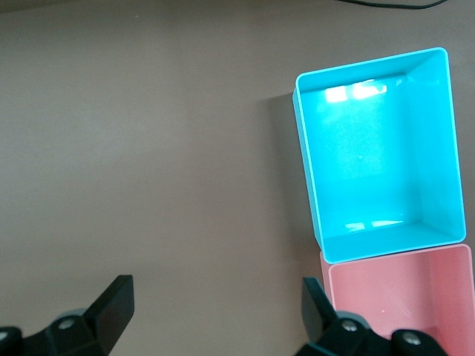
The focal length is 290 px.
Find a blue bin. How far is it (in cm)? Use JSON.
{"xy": [376, 125], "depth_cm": 57.0}
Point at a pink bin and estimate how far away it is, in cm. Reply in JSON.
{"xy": [419, 289], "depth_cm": 59.8}
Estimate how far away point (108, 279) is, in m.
0.613
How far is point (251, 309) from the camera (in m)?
0.613
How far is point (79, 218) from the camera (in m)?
0.601
